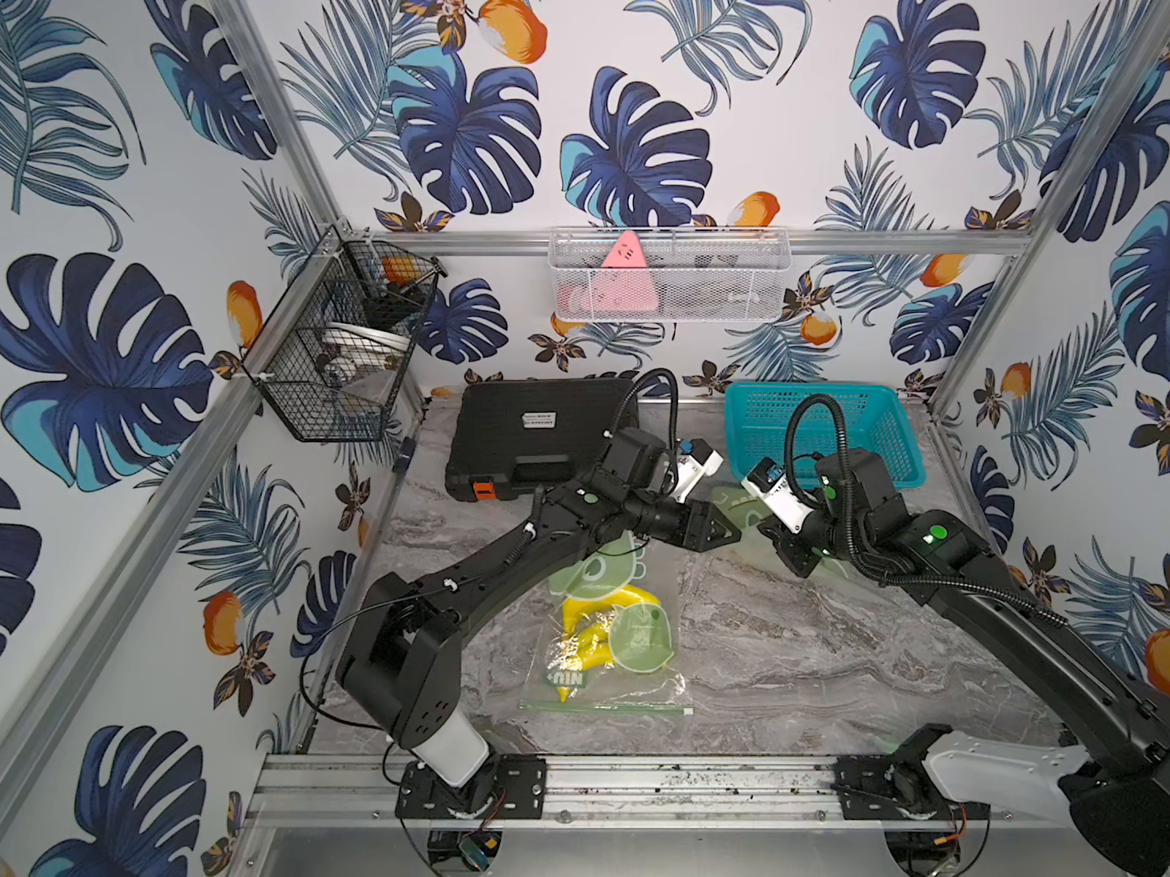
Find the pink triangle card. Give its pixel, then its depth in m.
(623, 283), 0.929 m
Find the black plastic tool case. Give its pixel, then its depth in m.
(524, 436), 1.126 m
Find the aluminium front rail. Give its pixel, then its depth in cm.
(645, 791), 76.8 cm
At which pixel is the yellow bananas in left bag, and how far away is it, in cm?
(586, 641), 87.4 cm
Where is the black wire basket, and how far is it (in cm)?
(332, 361), 84.9 cm
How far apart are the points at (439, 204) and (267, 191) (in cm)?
24.0
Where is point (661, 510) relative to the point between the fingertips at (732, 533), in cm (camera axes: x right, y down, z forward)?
-10.2, -3.9, -7.3
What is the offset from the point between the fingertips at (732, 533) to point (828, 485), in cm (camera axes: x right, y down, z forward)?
7.2, -7.6, -19.6
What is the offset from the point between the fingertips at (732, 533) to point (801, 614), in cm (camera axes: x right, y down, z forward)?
14.2, 15.9, 16.1
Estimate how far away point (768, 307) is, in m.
0.928
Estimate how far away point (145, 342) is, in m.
0.593
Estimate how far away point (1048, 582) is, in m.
0.930
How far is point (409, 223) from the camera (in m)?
0.949
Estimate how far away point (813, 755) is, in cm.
79.6
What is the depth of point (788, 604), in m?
0.936
